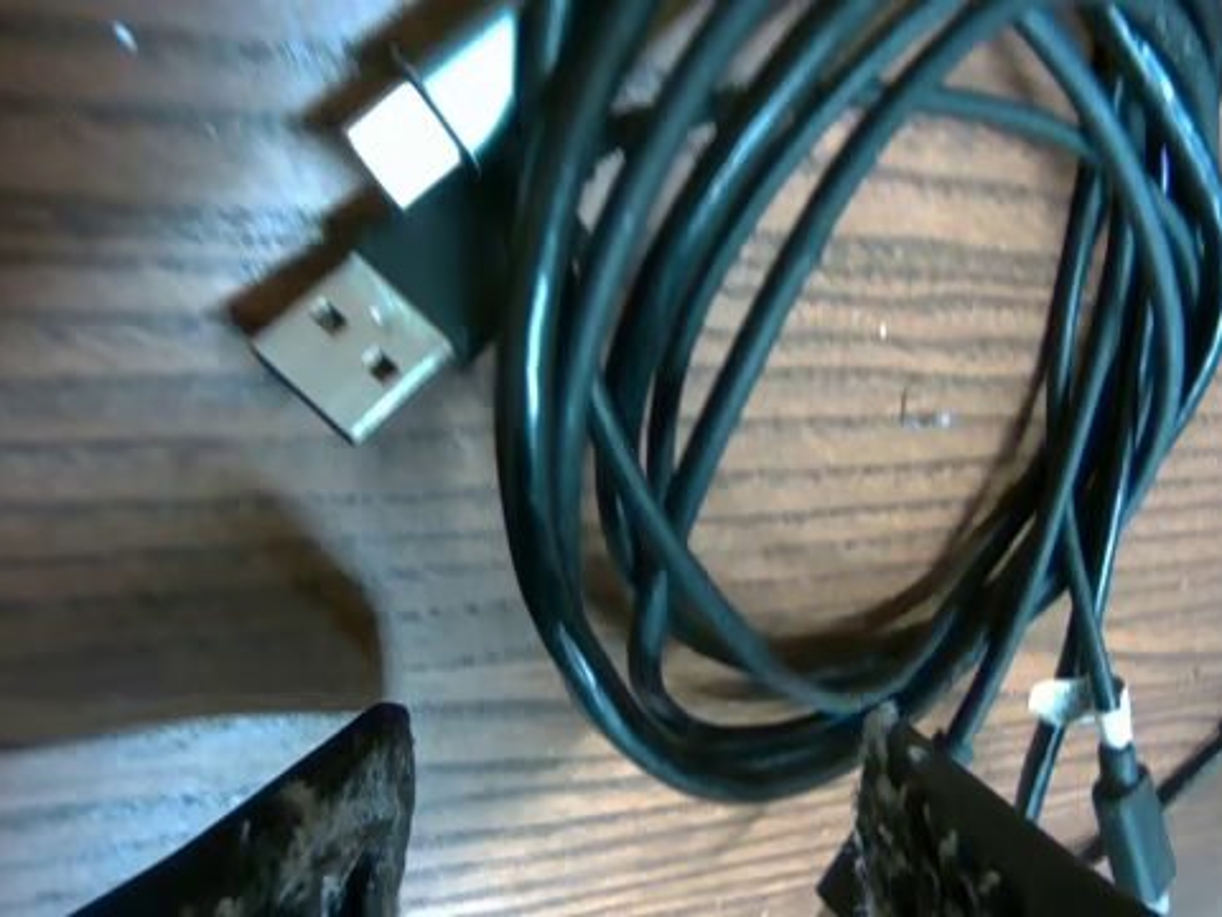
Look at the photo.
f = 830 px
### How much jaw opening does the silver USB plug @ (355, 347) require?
12 millimetres.

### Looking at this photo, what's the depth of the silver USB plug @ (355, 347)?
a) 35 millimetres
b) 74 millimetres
b

